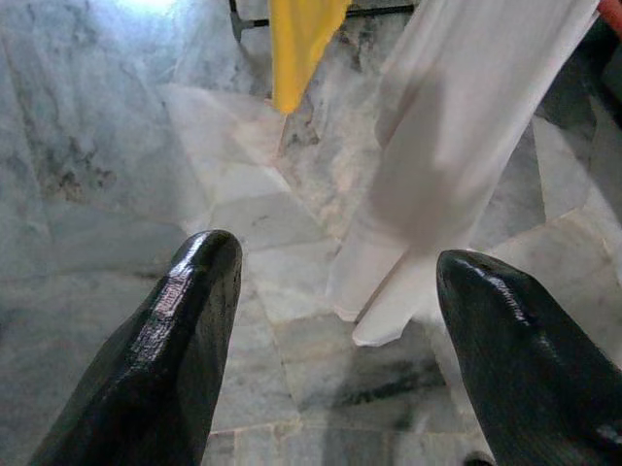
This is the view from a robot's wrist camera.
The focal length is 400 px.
What's the distance to point 284,149 from the camera position? Use m. Use a full sentence.
The range from the camera to point 284,149 is 0.900 m.
What's the distance to point 154,225 from the camera position? Use m. Use a full sentence.
The range from the camera to point 154,225 is 0.800 m.
What's the distance to point 316,229 from the camera position? Use m. Use a full sentence.
The range from the camera to point 316,229 is 0.816 m.
